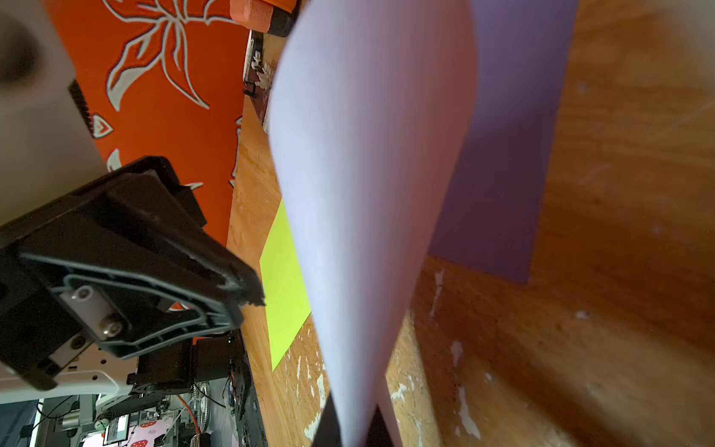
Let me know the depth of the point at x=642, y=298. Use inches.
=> 3.0 inches.
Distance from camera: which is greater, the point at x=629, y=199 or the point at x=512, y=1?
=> The point at x=512, y=1.
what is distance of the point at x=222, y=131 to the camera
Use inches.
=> 26.7 inches.
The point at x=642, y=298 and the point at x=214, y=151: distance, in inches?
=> 29.8 inches.
